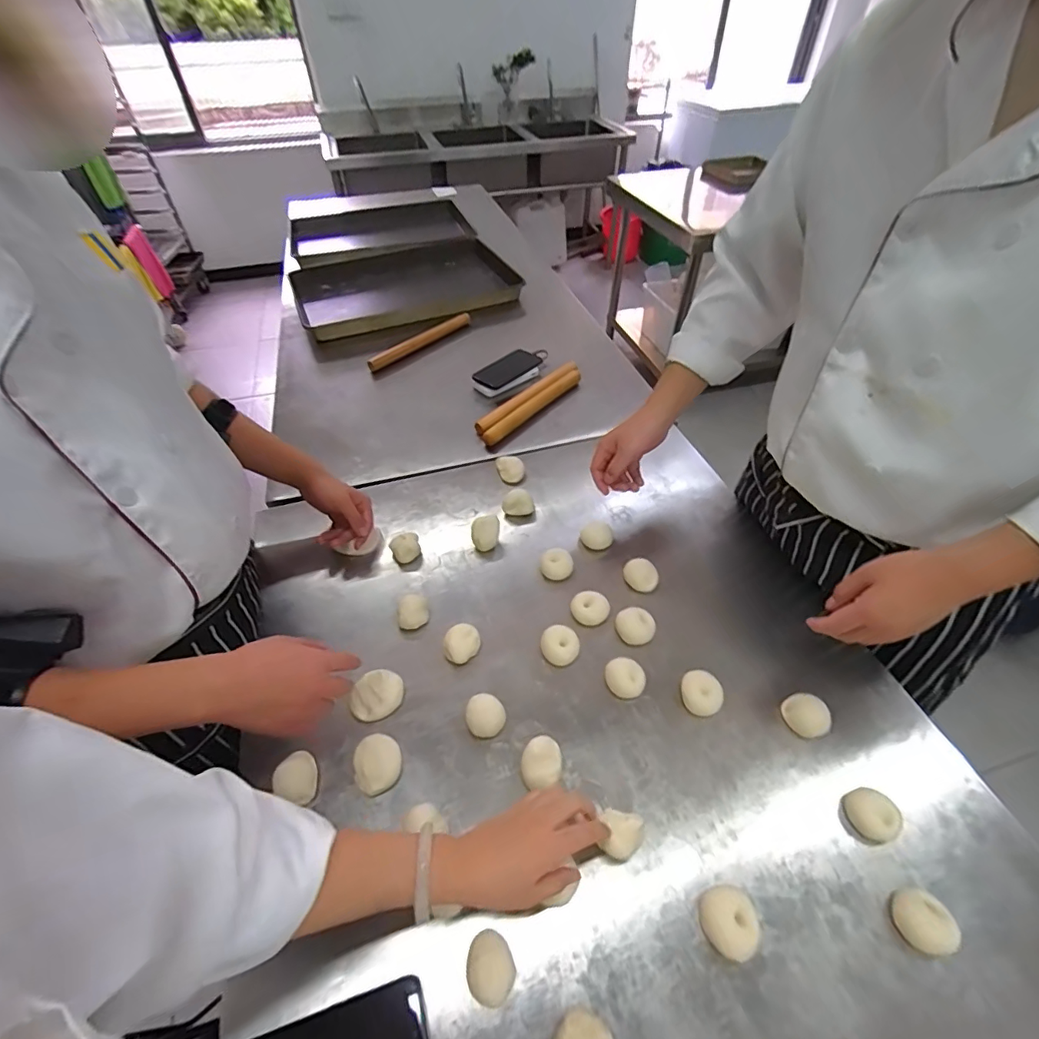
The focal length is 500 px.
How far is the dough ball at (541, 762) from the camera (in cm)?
55.6
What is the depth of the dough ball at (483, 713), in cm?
59.3
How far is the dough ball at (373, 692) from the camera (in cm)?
61.1
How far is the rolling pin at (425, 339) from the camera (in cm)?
119.8
